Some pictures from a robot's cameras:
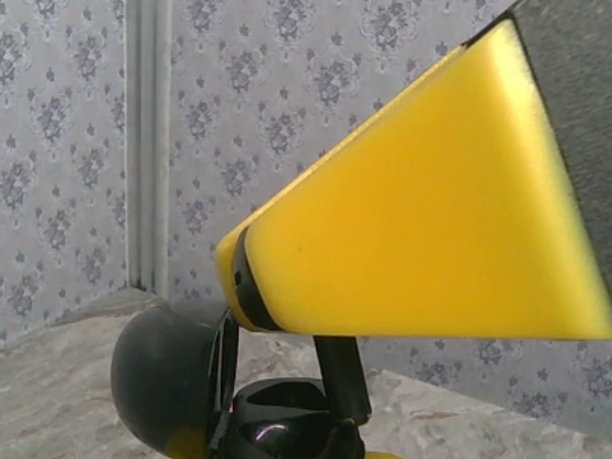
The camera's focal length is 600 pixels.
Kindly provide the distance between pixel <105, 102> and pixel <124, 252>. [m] 0.210 m
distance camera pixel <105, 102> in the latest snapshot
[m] 0.726 m
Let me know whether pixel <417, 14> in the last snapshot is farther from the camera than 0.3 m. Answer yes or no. yes
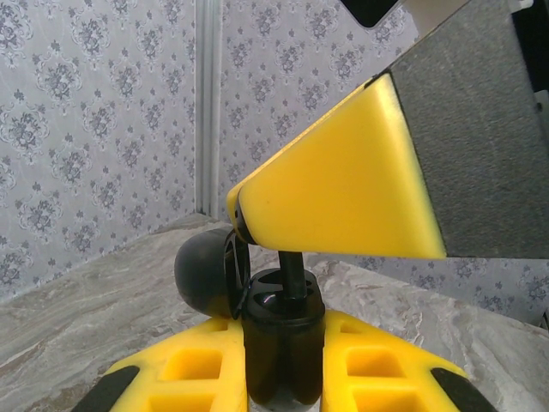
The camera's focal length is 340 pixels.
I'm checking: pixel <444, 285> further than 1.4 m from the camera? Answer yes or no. no
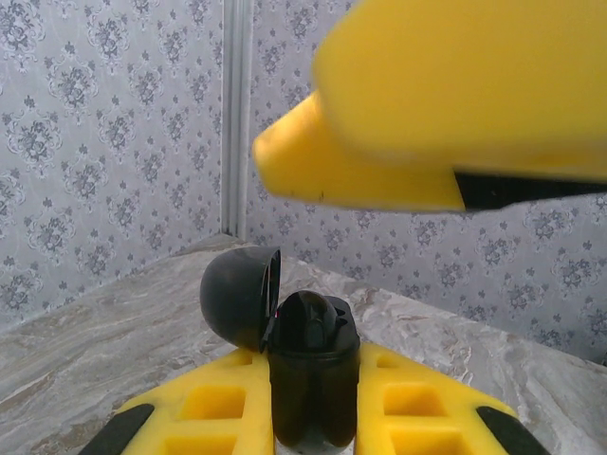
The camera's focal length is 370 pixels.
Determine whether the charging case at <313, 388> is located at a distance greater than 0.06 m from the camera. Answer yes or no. yes
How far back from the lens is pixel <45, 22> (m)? 0.444 m
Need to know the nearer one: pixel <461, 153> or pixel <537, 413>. pixel <461, 153>
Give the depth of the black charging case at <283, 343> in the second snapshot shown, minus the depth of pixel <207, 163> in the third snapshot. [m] -0.683 m
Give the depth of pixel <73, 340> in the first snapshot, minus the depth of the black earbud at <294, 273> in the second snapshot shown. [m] 0.565 m
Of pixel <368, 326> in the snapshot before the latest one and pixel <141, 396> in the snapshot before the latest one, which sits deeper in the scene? pixel <368, 326> in the snapshot before the latest one
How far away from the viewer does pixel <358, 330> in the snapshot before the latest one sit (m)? 0.076 m
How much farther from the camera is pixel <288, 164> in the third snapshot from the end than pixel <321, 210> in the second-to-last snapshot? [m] 0.659 m
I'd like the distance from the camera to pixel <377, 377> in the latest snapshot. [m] 0.071 m
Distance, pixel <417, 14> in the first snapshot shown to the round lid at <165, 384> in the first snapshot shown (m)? 0.614 m
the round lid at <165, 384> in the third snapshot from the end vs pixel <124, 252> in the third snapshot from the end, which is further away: pixel <124, 252> in the third snapshot from the end
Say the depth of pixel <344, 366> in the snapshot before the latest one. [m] 0.063 m
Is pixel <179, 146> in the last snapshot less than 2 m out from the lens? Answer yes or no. yes
